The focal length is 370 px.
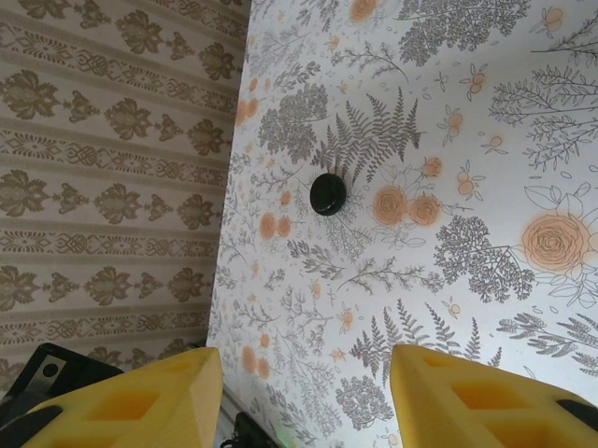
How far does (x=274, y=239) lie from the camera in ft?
1.701

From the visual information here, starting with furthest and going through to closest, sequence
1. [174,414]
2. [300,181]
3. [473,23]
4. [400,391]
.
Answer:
[300,181] > [473,23] > [400,391] > [174,414]

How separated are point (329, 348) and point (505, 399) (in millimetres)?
364

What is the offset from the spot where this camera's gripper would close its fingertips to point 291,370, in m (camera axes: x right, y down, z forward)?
(-0.014, 0.151, 0.372)

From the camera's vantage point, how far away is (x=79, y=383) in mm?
174

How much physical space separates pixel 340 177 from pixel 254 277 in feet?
0.717

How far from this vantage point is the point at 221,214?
728 mm

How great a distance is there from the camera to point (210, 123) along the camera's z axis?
688 mm

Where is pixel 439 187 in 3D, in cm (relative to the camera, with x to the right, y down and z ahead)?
(12.3, -3.3, 32.5)

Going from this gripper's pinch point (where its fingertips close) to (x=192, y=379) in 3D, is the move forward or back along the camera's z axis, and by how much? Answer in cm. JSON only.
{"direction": "back", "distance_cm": 2.0}

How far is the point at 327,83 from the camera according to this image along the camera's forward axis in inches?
17.89

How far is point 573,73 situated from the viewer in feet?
0.826

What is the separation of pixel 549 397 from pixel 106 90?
26.31 inches

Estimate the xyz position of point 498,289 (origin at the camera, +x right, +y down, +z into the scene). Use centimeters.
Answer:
(15.2, 5.1, 28.0)

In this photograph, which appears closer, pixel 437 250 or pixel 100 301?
pixel 437 250

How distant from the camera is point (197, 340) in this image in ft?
2.410

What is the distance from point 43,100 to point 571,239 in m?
0.657

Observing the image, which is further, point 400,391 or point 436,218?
point 436,218

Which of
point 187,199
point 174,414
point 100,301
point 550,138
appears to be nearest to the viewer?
point 174,414

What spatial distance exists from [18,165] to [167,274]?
0.287 metres

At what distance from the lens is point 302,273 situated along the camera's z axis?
464mm

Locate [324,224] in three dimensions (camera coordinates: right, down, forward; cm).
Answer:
(2.8, 0.1, 43.9)

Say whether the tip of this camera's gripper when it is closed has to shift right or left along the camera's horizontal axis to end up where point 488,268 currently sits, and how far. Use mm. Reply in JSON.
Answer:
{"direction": "right", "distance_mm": 146}

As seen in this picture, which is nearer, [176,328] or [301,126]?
[301,126]

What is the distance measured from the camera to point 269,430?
49.3cm

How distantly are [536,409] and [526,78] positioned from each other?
0.949 ft

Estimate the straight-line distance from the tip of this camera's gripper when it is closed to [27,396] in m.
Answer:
0.126
